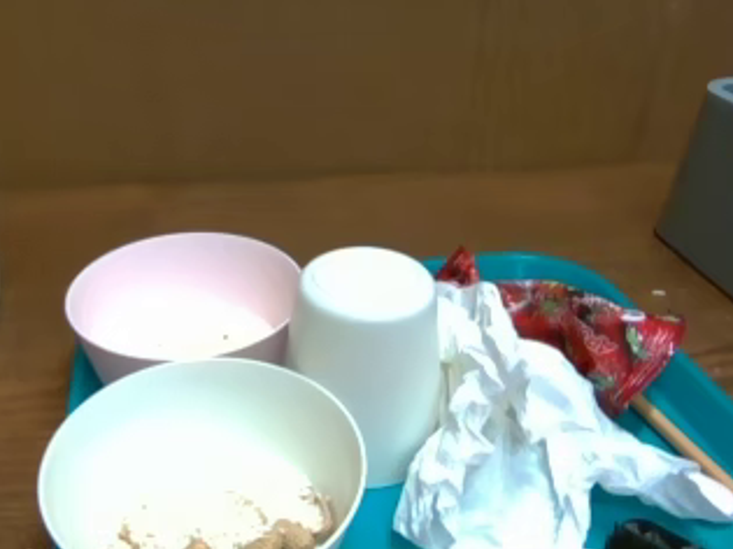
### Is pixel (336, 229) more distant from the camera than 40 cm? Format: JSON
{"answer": true}

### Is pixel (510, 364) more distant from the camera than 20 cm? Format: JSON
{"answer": true}

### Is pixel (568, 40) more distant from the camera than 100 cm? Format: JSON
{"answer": false}

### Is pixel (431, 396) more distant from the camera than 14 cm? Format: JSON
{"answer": true}

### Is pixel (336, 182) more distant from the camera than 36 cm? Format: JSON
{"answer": true}

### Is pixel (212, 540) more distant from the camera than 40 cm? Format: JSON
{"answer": false}

